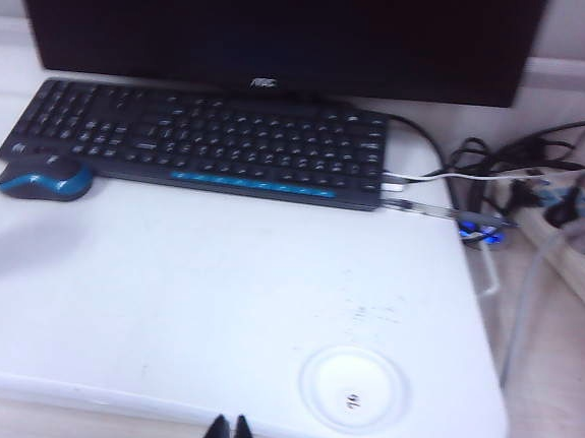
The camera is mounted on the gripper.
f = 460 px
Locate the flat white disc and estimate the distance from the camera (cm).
[353, 387], 32.6 cm
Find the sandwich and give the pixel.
I can't spot any sandwich.
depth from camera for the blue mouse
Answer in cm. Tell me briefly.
About 47.2 cm from the camera.
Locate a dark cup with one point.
This photo doesn't show any dark cup.
